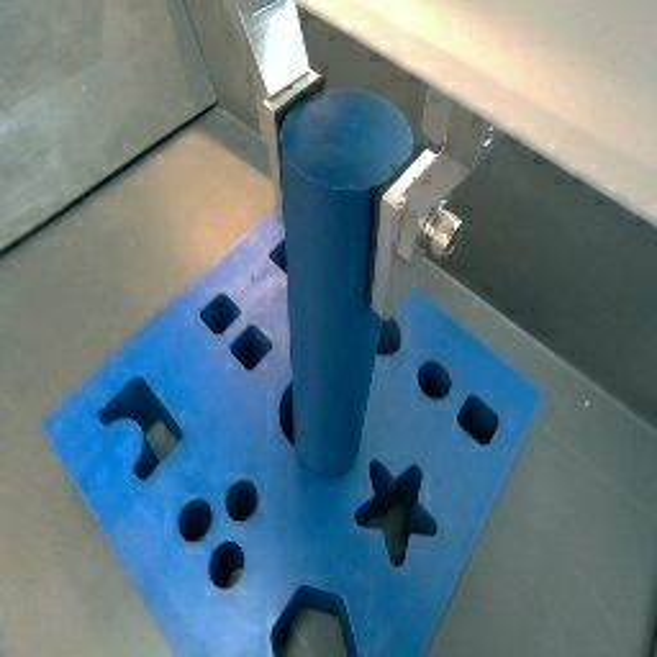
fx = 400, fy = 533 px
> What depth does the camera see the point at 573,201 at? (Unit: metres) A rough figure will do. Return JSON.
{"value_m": 0.28}
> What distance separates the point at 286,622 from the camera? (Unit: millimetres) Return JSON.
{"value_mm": 220}
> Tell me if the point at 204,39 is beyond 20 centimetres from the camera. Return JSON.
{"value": true}
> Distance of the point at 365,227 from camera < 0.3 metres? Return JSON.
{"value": true}
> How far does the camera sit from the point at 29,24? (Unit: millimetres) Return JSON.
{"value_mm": 388}
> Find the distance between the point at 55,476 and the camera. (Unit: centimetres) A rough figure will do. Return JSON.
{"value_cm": 28}
